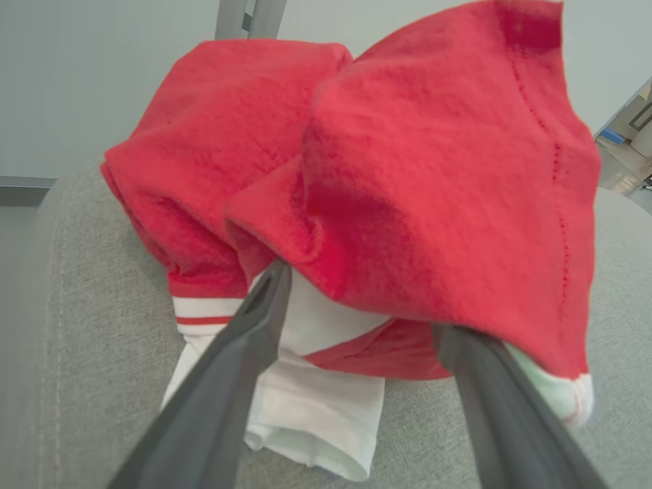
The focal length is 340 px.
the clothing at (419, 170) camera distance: 0.082 m
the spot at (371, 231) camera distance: 0.086 m
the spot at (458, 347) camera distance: 0.078 m
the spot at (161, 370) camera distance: 0.152 m
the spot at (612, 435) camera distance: 0.195 m
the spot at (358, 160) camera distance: 0.083 m
